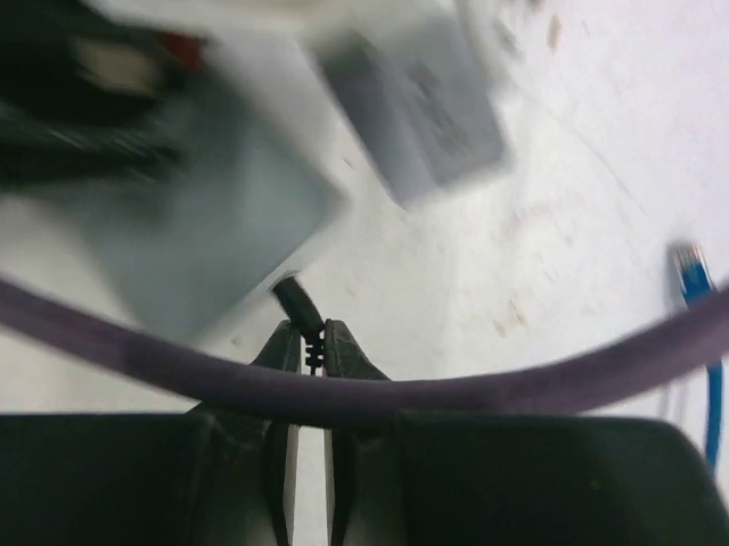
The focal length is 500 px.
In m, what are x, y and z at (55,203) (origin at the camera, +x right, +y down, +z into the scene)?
(-0.112, -0.025, 0.169)

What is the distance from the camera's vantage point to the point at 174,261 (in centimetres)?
18.6

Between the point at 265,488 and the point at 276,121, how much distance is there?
15.4 centimetres

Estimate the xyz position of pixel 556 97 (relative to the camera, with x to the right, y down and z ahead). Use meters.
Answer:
(0.082, -0.076, 0.220)

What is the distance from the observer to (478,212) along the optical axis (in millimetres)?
221

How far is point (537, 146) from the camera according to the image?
0.223 m

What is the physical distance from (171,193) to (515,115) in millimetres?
146

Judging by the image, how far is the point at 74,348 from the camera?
0.073 m

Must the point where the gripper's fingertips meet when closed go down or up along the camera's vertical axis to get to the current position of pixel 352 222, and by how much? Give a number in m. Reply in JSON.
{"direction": "up", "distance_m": 0.039}

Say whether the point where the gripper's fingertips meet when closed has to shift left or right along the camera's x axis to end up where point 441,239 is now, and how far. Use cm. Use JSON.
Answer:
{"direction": "right", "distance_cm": 4.9}

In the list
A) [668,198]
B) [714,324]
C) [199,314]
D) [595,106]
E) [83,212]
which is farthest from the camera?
[668,198]

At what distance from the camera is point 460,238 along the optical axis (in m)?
0.221

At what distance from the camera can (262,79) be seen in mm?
182

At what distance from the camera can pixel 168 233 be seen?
0.601 feet

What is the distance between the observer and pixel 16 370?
0.177 metres

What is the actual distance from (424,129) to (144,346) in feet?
0.200

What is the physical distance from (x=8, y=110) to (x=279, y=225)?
0.121 meters

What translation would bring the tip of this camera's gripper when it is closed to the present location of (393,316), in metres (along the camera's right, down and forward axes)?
(0.029, 0.001, 0.071)

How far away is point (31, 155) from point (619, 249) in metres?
0.245

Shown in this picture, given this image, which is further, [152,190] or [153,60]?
[152,190]

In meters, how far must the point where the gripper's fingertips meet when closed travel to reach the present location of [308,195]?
0.069

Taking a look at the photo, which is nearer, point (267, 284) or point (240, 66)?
point (240, 66)

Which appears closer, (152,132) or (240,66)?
(152,132)

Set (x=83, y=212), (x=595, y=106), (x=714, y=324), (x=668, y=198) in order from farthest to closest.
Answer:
(x=668, y=198) → (x=595, y=106) → (x=83, y=212) → (x=714, y=324)

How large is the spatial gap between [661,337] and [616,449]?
50 millimetres

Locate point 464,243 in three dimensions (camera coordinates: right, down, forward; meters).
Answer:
(0.043, -0.013, 0.222)

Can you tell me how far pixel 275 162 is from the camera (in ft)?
0.623
